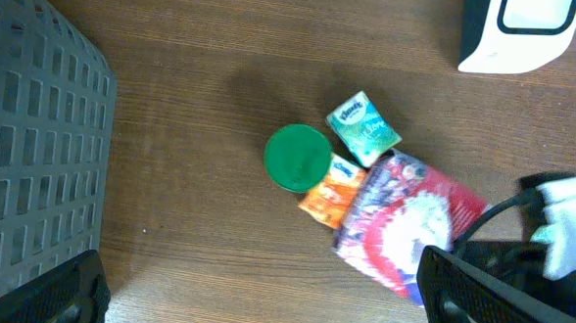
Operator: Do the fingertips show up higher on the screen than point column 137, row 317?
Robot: yes
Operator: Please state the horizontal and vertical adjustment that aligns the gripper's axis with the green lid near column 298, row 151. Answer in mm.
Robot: right 33, then down 62
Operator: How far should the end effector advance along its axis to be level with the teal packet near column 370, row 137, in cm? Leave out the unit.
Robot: 25.9
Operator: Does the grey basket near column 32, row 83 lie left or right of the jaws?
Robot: left
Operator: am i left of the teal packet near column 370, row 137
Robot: yes
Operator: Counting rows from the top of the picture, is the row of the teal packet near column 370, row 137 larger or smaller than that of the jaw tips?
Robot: smaller
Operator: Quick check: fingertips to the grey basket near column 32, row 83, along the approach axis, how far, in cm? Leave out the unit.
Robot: 16.7
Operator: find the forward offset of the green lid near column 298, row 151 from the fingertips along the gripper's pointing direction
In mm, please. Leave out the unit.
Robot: 209
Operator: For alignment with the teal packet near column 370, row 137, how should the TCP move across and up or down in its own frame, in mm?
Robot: right 120, then down 69
